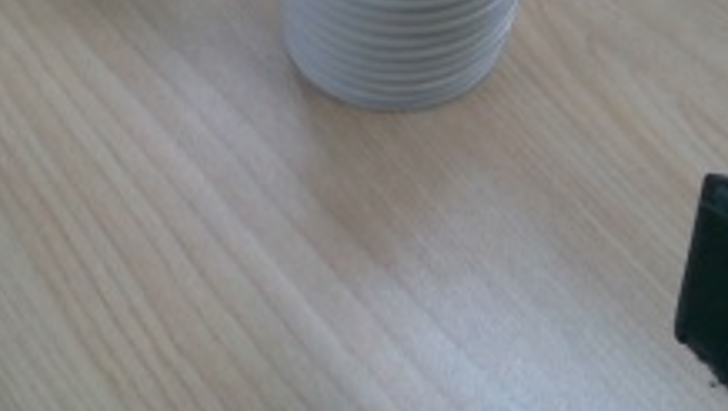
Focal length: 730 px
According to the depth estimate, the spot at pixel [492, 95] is 8.9 inches from the camera.
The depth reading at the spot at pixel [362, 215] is 8.2 inches.
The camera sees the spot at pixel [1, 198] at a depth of 8.1 inches.
